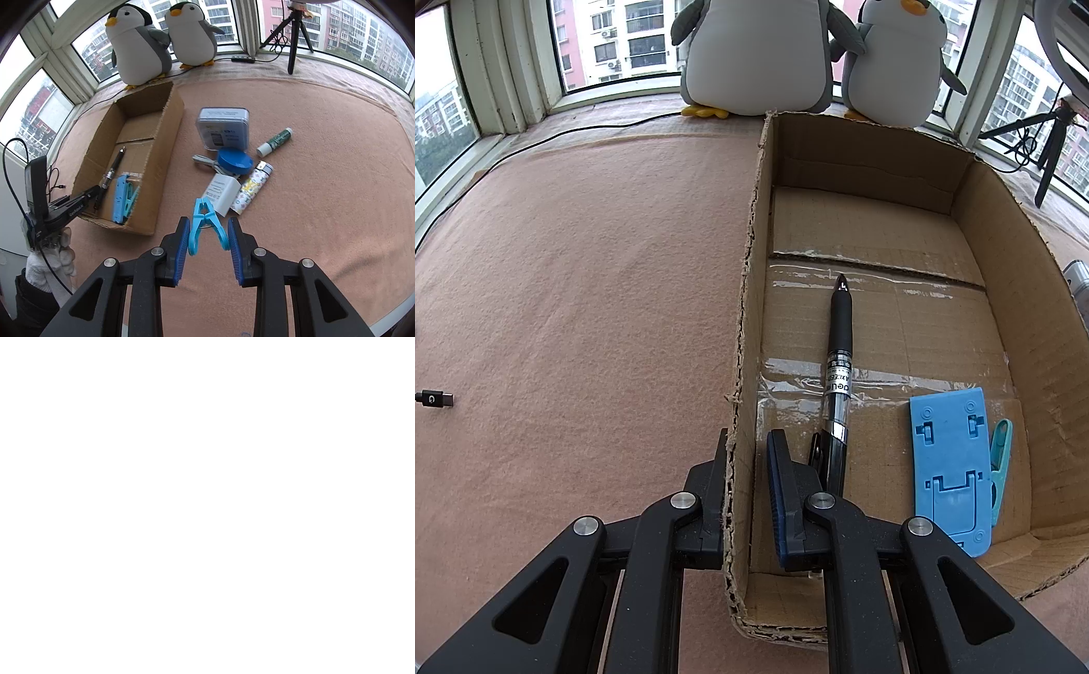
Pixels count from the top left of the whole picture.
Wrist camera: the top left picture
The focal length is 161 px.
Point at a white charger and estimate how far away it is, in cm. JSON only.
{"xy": [221, 194], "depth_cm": 18.8}
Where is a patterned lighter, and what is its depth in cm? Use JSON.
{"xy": [255, 187], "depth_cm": 20.3}
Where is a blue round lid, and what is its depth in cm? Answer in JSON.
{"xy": [234, 163], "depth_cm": 19.7}
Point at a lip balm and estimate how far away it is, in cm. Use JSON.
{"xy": [274, 142], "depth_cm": 21.9}
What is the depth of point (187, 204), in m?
0.225
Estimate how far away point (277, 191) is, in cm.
20.4
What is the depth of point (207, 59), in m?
0.361
